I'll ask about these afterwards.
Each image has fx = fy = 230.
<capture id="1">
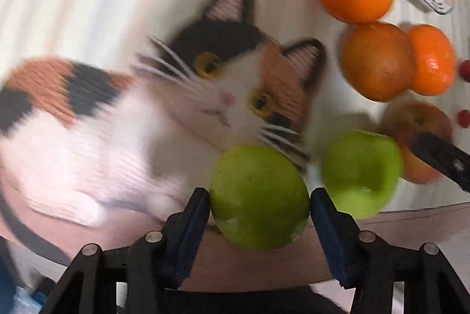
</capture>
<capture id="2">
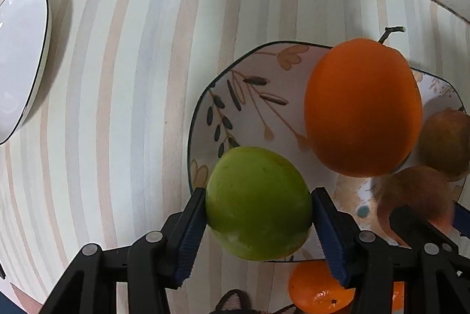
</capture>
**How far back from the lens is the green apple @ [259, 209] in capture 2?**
9.1 centimetres.

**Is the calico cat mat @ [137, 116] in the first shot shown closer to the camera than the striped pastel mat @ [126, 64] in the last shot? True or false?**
True.

